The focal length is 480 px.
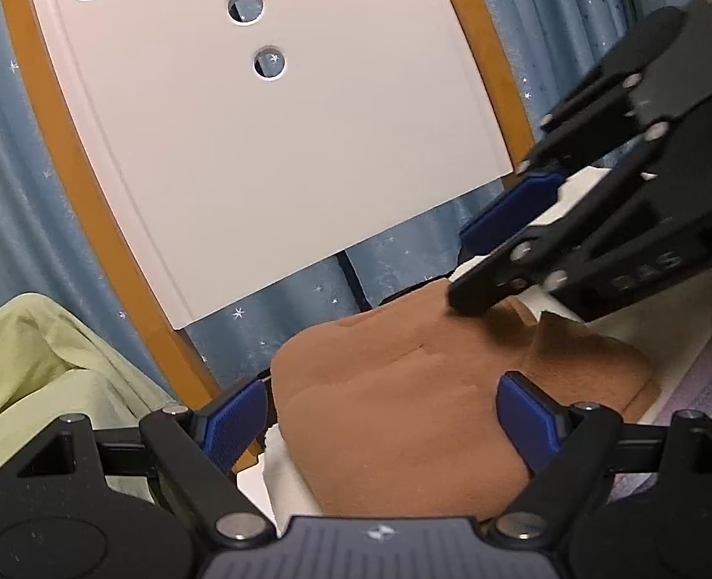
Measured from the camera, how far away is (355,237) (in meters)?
0.400

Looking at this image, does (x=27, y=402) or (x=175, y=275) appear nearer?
(x=175, y=275)

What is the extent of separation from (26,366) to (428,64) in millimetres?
871

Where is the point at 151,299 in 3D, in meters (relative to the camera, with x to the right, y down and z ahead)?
(-0.167, 0.009, 0.366)

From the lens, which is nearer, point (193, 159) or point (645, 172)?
point (645, 172)

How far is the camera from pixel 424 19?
1.145ft

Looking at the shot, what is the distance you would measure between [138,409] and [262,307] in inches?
15.72

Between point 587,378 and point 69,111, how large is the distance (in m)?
0.385

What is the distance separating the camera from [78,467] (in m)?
0.072

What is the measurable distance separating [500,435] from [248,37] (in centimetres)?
33.5

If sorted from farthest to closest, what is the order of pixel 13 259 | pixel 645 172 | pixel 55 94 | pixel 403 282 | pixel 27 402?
pixel 403 282
pixel 13 259
pixel 27 402
pixel 55 94
pixel 645 172

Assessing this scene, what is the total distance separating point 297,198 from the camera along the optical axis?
1.243 feet

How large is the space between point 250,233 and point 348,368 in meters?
0.222

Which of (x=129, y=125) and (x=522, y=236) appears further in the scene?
(x=129, y=125)

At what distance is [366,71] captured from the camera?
1.169 ft

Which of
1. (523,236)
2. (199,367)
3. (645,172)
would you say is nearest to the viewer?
(645,172)

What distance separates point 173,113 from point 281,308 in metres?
0.839

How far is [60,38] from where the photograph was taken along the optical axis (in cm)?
29.1

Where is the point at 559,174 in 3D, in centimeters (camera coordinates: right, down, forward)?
(8.3, -4.7, 18.0)

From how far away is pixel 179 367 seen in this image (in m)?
0.382

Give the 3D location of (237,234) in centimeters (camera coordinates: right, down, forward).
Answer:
(-9.5, -4.3, 37.6)

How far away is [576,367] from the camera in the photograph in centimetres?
14.1

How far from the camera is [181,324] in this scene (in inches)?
15.06
